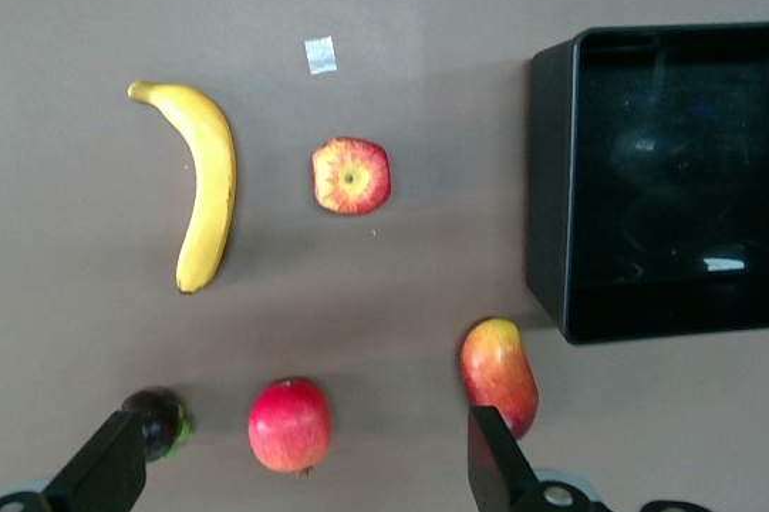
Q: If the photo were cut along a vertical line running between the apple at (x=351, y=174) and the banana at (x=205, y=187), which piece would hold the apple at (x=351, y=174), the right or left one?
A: Right.
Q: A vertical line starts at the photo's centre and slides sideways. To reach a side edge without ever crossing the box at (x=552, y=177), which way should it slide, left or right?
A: Left.
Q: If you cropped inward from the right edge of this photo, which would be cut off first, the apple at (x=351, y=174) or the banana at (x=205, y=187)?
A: The apple.
